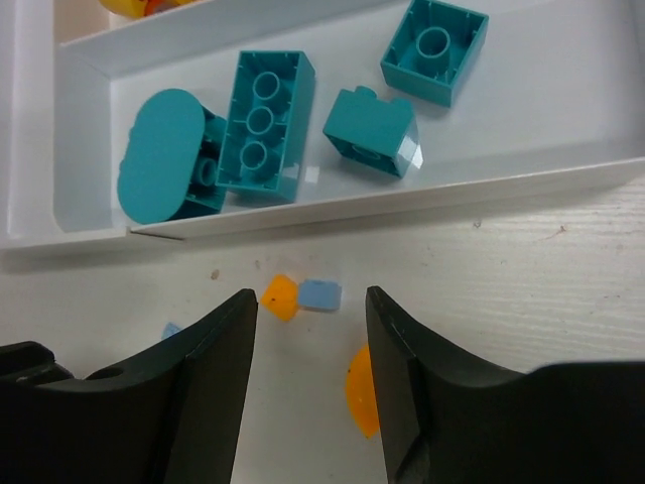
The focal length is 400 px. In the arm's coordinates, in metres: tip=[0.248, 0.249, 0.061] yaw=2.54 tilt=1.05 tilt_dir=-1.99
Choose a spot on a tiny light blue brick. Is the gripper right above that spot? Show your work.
Tiny light blue brick: pixel (370, 130)
Where the gripper would land: (330, 297)
Gap right in the image ≈ 0.025 m
Gap up in the image ≈ 0.062 m
Image right, in the arm's axes = (cos(yaw), sin(yaw)) = (cos(2.54), sin(2.54)) = (-0.824, 0.566)
Image up, in the arm's axes = (-sin(yaw), cos(yaw)) = (-0.566, -0.824)
Move = gap right × image right + gap up × image up = 0.025 × (-0.824, 0.566) + 0.062 × (-0.566, -0.824) = (-0.056, -0.037) m
Goal = tip + move = (0.248, 0.249) + (-0.056, -0.037) = (0.192, 0.212) m
Distance to move = √((-0.056)² + (-0.037)²) = 0.067 m
Lined up (within 0.02 m)? 0.067 ≥ 0.02, so no
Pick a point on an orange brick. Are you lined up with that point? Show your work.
Orange brick: pixel (278, 299)
Where the gripper would land: (330, 297)
Gap right in the image ≈ -0.026 m
Gap up in the image ≈ -0.001 m
Image right, in the arm's axes = (cos(yaw), sin(yaw)) = (cos(2.54), sin(2.54)) = (-0.824, 0.566)
Image up, in the arm's axes = (-sin(yaw), cos(yaw)) = (-0.566, -0.824)
Move = gap right × image right + gap up × image up = -0.026 × (-0.824, 0.566) + (-0.001) × (-0.566, -0.824) = (0.022, -0.014) m
Goal = tip + move = (0.248, 0.249) + (0.022, -0.014) = (0.270, 0.235) m
Distance to move = √(0.022² + (-0.014)²) = 0.026 m
Lined up (within 0.02 m)? 0.026 ≥ 0.02, so no
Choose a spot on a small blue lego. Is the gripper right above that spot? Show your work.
Small blue lego: pixel (168, 165)
Where the gripper would land: (330, 297)
Gap right in the image ≈ -0.065 m
Gap up in the image ≈ 0.058 m
Image right, in the arm's axes = (cos(yaw), sin(yaw)) = (cos(2.54), sin(2.54)) = (-0.824, 0.566)
Image up, in the arm's axes = (-sin(yaw), cos(yaw)) = (-0.566, -0.824)
Move = gap right × image right + gap up × image up = -0.065 × (-0.824, 0.566) + 0.058 × (-0.566, -0.824) = (0.021, -0.085) m
Goal = tip + move = (0.248, 0.249) + (0.021, -0.085) = (0.269, 0.164) m
Distance to move = √(0.021² + (-0.085)²) = 0.088 m
Lined up (within 0.02 m)? 0.088 ≥ 0.02, so no
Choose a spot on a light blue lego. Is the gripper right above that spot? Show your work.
Light blue lego: pixel (260, 160)
Where the gripper would land: (330, 297)
Gap right in the image ≈ -0.031 m
Gap up in the image ≈ 0.063 m
Image right, in the arm's axes = (cos(yaw), sin(yaw)) = (cos(2.54), sin(2.54)) = (-0.824, 0.566)
Image up, in the arm's axes = (-sin(yaw), cos(yaw)) = (-0.566, -0.824)
Move = gap right × image right + gap up × image up = -0.031 × (-0.824, 0.566) + 0.063 × (-0.566, -0.824) = (-0.010, -0.069) m
Goal = tip + move = (0.248, 0.249) + (-0.010, -0.069) = (0.238, 0.180) m
Distance to move = √((-0.010)² + (-0.069)²) = 0.070 m
Lined up (within 0.02 m)? 0.070 ≥ 0.02, so no
